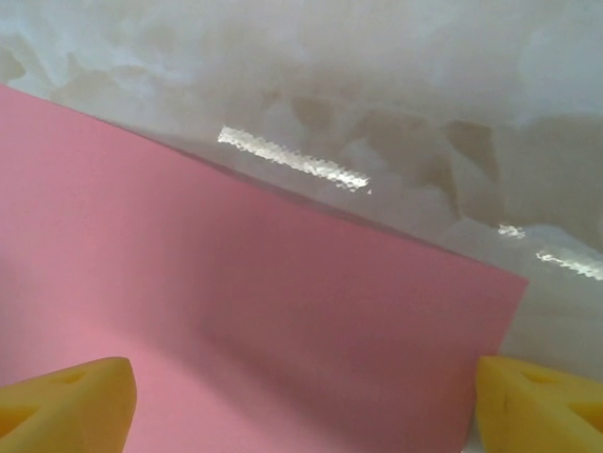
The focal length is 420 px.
The sheet near <226, 300> lies at roughly 11 centimetres from the camera.
distance from the sheet near <226, 300> to the point at <255, 177> is roughly 3 centimetres
The z-distance from the camera to the point at <513, 300> is 9 centimetres.
The distance of the point at <95, 19> from the point at <444, 360> is about 13 centimetres.
The estimated depth of the point at <255, 177> from the camera is 11 centimetres.
The distance from the camera to the point at <505, 257> is 9 centimetres.
As far as I can tell, the point at <272, 393> is 11 centimetres from the camera.
